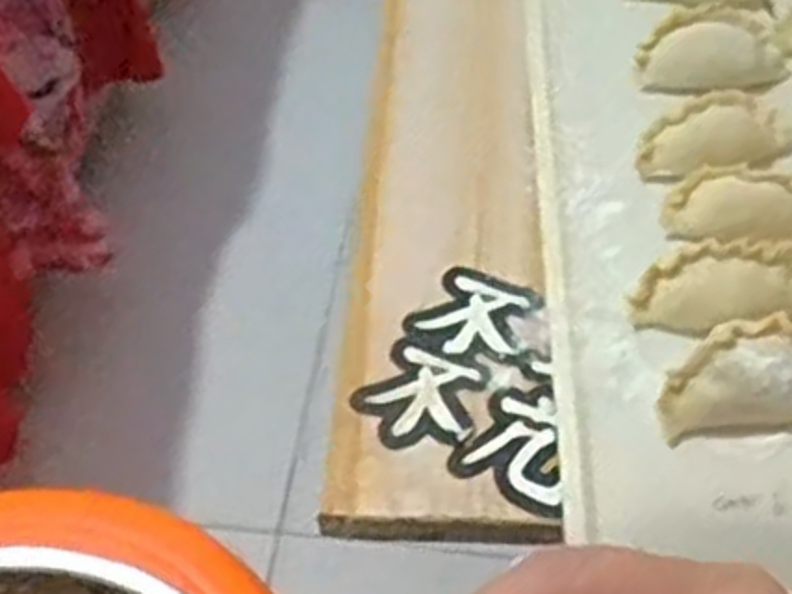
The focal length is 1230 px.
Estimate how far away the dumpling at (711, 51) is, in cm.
46.4
